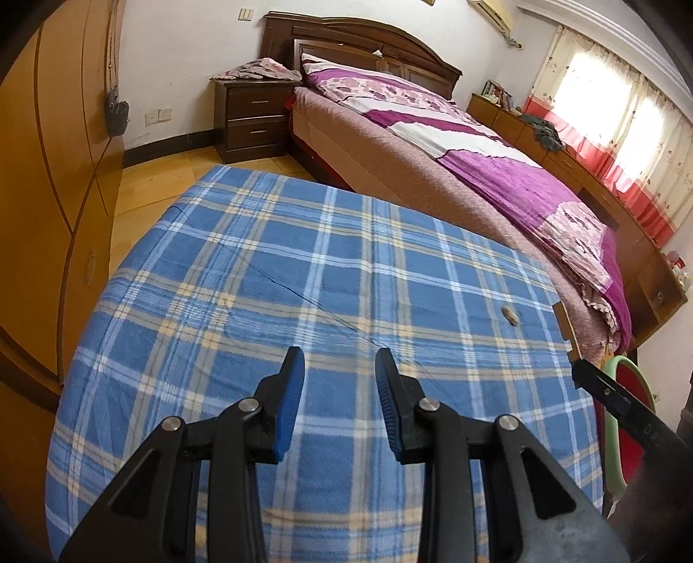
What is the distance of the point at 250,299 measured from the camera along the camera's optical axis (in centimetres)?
20.5

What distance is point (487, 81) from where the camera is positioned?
2.275 metres

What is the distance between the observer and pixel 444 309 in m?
0.251

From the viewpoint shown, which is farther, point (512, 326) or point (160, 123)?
point (160, 123)

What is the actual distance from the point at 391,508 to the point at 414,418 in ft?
0.386

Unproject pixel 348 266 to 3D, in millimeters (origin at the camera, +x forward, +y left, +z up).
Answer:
(255, -5, 19)

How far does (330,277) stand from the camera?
0.790 ft

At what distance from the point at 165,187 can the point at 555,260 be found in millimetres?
1736

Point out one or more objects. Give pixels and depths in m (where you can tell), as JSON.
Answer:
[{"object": "bin", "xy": [632, 456]}, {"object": "peanut", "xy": [511, 316], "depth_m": 0.265}, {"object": "strip", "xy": [566, 325], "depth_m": 0.292}]

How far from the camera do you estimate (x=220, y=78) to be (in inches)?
41.09

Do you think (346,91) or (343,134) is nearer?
(343,134)

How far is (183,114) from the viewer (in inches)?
46.97

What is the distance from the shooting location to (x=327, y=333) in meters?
0.204

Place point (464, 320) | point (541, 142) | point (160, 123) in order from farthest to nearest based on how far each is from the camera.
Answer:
point (541, 142) → point (160, 123) → point (464, 320)

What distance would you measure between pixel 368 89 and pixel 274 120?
1.965ft

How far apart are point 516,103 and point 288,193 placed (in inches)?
145.93

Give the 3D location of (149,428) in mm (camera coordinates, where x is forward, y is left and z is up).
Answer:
(121, 127, -93)

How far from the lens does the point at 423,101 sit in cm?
154.5
